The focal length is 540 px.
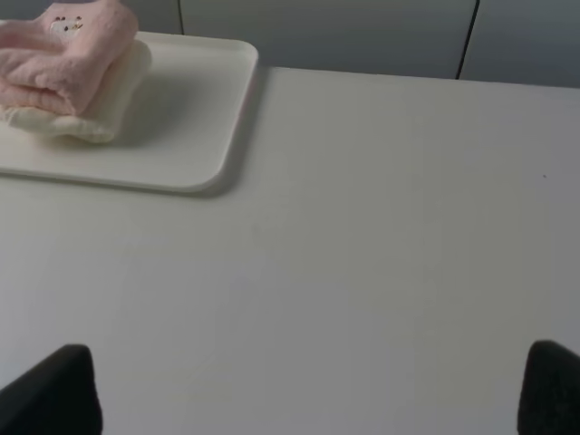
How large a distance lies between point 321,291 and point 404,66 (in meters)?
0.400

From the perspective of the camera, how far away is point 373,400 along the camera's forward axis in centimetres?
37.7

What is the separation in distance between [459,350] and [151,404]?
0.732 feet

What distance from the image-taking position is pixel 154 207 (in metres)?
0.496

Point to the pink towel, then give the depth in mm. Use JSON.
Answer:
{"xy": [63, 50], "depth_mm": 568}

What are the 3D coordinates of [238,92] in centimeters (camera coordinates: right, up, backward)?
(-5.8, 14.5, -61.7)

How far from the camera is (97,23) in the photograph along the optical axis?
1.894ft

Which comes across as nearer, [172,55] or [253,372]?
[253,372]

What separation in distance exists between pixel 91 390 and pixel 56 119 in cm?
50.1

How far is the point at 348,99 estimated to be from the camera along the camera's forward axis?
60.1 centimetres

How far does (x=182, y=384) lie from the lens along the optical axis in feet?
1.272

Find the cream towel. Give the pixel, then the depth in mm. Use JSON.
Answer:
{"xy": [101, 112], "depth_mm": 564}

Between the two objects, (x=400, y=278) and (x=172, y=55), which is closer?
(x=400, y=278)

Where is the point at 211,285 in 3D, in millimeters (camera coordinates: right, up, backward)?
(-63, -51, -437)

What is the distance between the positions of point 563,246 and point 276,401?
281 mm

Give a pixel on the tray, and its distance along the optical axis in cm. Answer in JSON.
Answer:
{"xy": [182, 136], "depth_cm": 57.2}

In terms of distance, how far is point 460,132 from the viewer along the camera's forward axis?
0.565 metres

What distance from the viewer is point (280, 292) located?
0.433 m

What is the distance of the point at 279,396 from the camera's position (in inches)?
14.98
